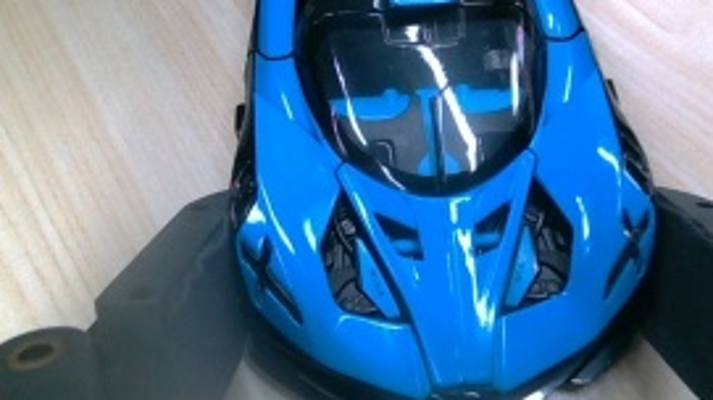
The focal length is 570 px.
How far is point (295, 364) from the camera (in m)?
0.085
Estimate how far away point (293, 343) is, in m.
0.084
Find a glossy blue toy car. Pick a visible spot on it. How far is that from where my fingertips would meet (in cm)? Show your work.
Where the fingertips would meet: pixel (438, 224), depth ≈ 11.2 cm
Glossy blue toy car: pixel (443, 211), depth ≈ 8.8 cm
Forward = object depth - fingertip depth = 8.8 - 11.2 = -2.4 cm
Right of the fingertips ≈ -0.1 cm
Down from the fingertips ≈ -0.3 cm
Distance = √(forward² + right² + down²) = √((-2.4)² + (-0.1)² + (-0.3)²) = 2.4 cm
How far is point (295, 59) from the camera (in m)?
0.101
